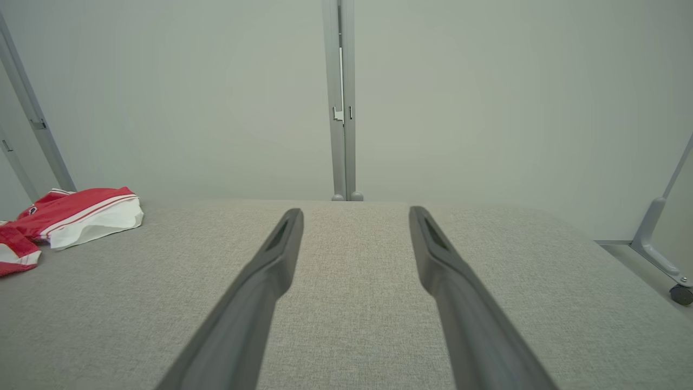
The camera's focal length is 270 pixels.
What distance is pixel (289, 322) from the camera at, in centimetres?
Approximately 24.8 centimetres.

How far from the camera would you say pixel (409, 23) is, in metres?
That's 0.619 metres.

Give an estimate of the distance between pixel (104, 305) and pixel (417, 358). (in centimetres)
Around 32.1 centimetres.

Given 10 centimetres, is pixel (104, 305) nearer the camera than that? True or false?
False

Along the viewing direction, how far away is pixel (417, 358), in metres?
Approximately 0.218 metres.

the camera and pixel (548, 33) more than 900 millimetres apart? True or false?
False

